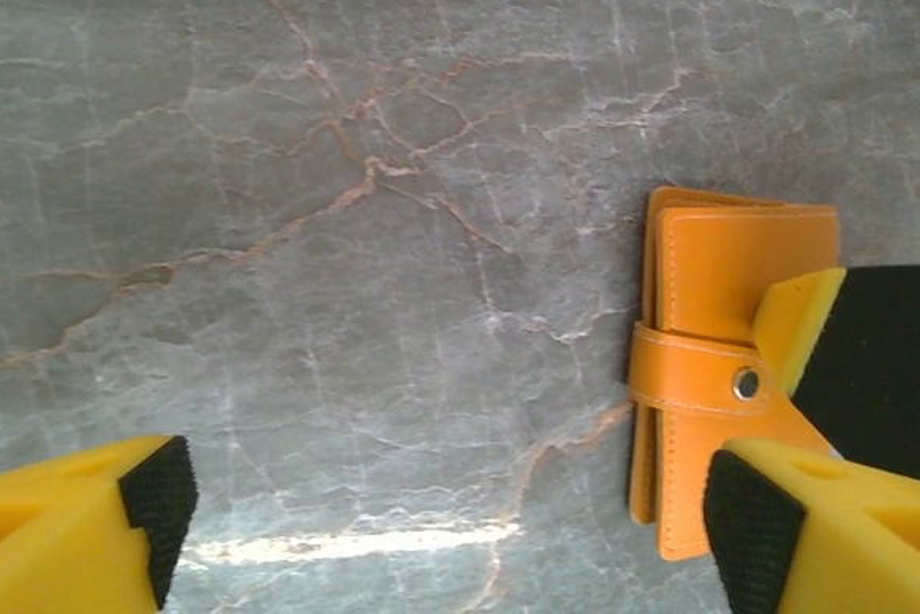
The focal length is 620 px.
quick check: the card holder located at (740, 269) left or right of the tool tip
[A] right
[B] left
[A] right

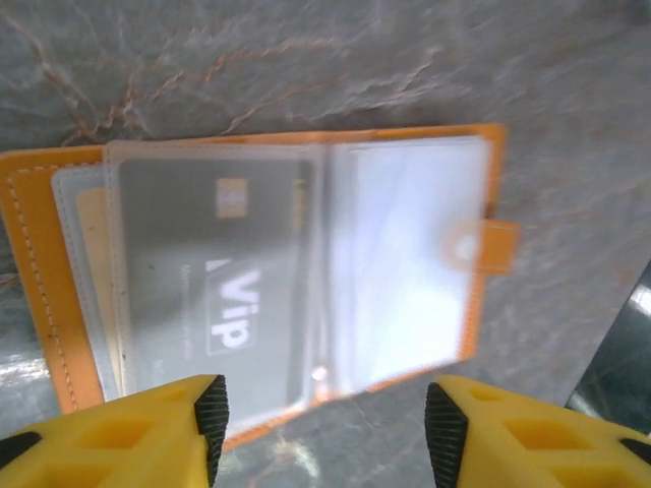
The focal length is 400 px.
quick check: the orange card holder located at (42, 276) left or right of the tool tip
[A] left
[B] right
[A] left

